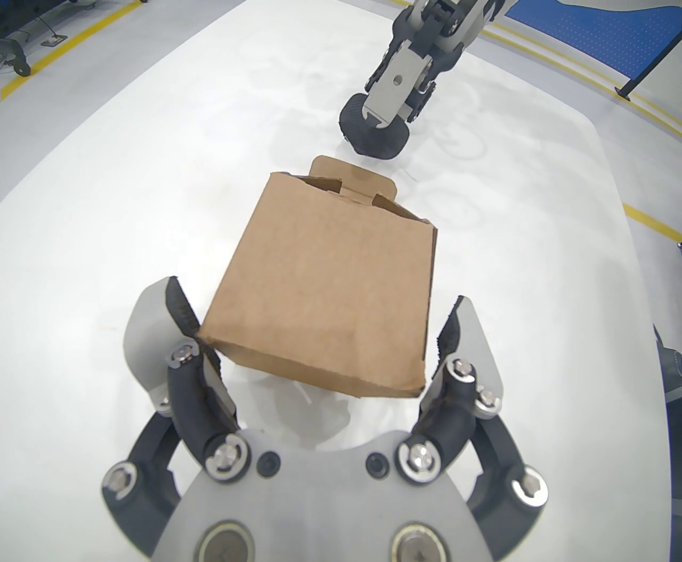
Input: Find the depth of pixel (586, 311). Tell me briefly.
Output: Pixel (586, 311) appears at a camera distance of 225 mm.
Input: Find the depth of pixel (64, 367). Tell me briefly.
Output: Pixel (64, 367) appears at a camera distance of 138 mm.
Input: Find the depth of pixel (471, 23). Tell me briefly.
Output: Pixel (471, 23) appears at a camera distance of 154 mm.
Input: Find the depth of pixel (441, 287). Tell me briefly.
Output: Pixel (441, 287) appears at a camera distance of 206 mm.
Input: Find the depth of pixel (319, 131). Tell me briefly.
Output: Pixel (319, 131) appears at a camera distance of 254 mm.
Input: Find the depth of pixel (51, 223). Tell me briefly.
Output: Pixel (51, 223) appears at a camera distance of 170 mm.
